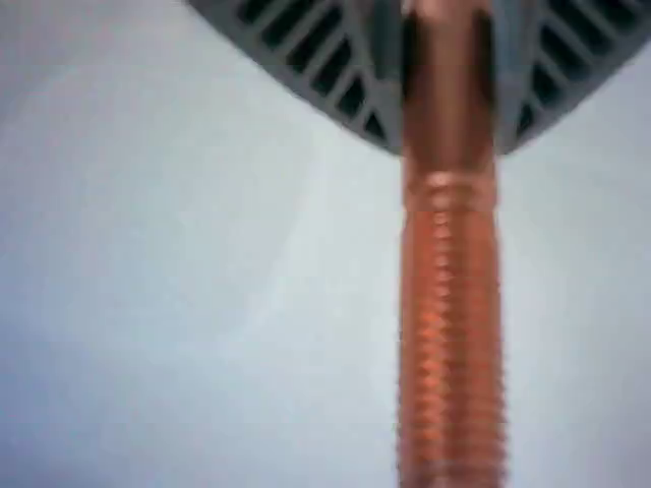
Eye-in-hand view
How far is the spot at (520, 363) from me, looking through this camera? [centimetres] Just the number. 20.5
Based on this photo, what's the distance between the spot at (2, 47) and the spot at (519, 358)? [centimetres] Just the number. 24.3
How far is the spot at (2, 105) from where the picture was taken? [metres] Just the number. 0.178
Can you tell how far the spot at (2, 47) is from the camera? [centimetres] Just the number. 17.0
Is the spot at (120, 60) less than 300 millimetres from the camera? yes
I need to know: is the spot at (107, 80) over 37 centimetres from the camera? no
